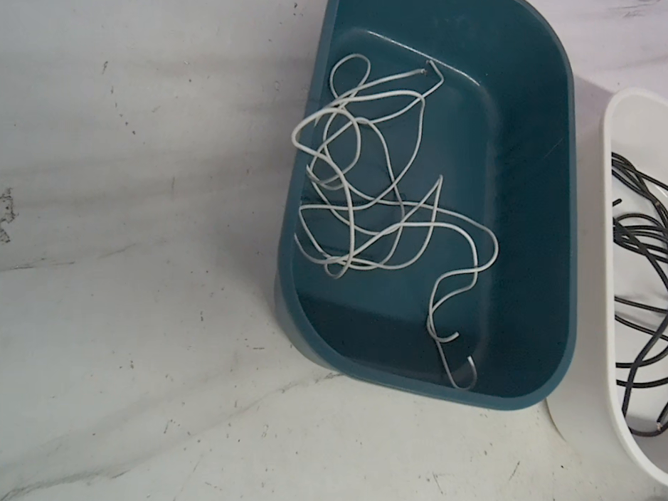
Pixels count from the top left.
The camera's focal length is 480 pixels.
Operator: From where the camera is, is the surface at 331,440 the more distant one compared to the surface at 618,245? Return a boolean.
Robot: false
Operator: I want to know how far the surface at 634,85 is from the camera. Give it in cm. Round it.
Robot: 44 centimetres
Operator: how far apart the surface at 618,245 and the surface at 229,202
Give it in cm. Round it.
Robot: 27 centimetres
Operator: distance camera the surface at 229,202
Give it in cm. Round it.
Robot: 28 centimetres
Operator: Give me the depth of the surface at 380,32. Give it in cm. Round it.
Robot: 33 centimetres
Operator: Looking at this photo, what's the depth of the surface at 407,276? Give it in cm. Round it.
Robot: 30 centimetres
Operator: Along the viewing direction, how far away is the surface at 49,89? Give it in cm. Round it.
Robot: 26 centimetres
Operator: Not the pixel distance, the real one: how far is the surface at 331,440 from the surface at 380,32? Give it in cm. Round it.
Robot: 25 centimetres
